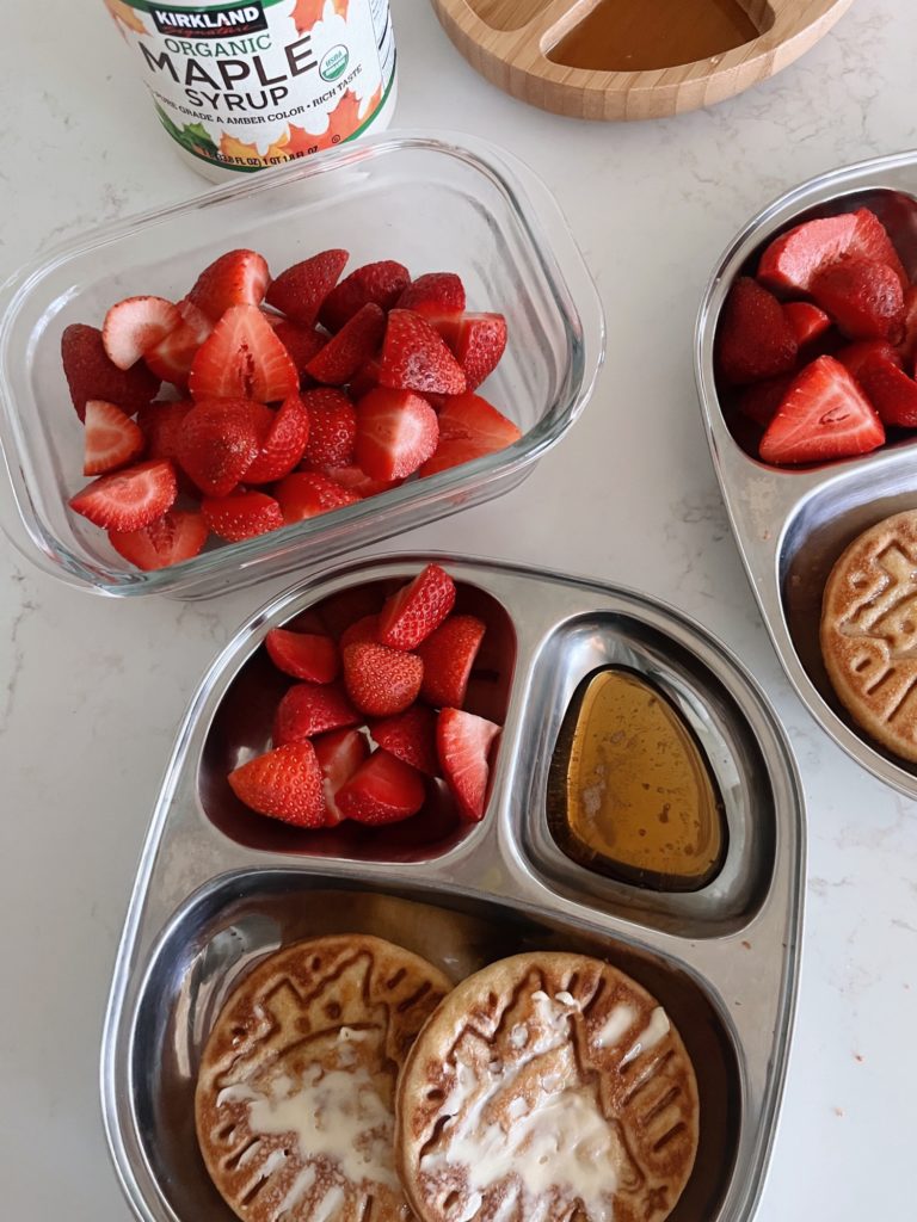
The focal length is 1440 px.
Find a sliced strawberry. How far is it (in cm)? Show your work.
Location: (826, 250)
Edges: (758, 265), (887, 236)
Size in the image = √((887 - 758)² + (265 - 236)²) = 132 px
Physical size ≈ 3.8 cm
Distance from the camera = focal length · physical size / size in the image = 1440 · 3.8 / 132 = 41.5 cm
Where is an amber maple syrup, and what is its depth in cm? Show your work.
Location: (633, 787)
Edges: (588, 677), (679, 889)
Size in the image = √((679 - 588)² + (889 - 677)²) = 231 px
Physical size ≈ 6.5 cm
Distance from the camera = focal length · physical size / size in the image = 1440 · 6.5 / 231 = 40.5 cm
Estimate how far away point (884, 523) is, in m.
0.41
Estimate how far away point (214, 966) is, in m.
0.40
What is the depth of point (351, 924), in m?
0.41
